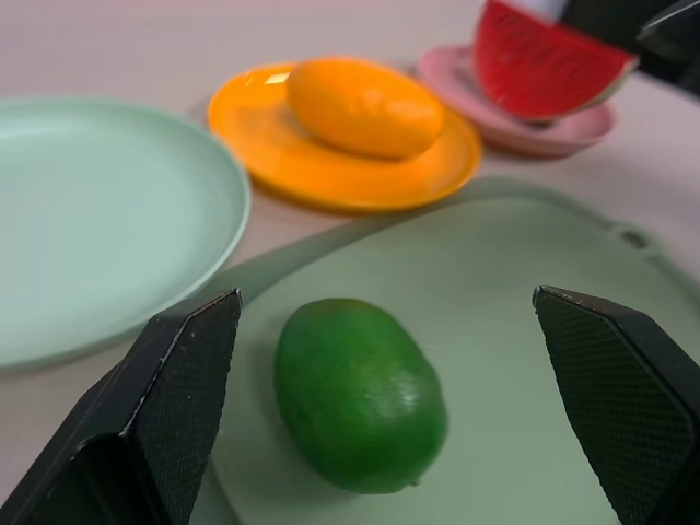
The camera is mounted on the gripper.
### the green lime at pixel x=359, y=394 how wide
(Unit: centimetres) Tell me briefly.
5.4 centimetres wide.

### From where this photo was taken, how far away is the green lime at pixel x=359, y=394? (Unit: centimetres) Tell me briefly.
Approximately 14.0 centimetres.

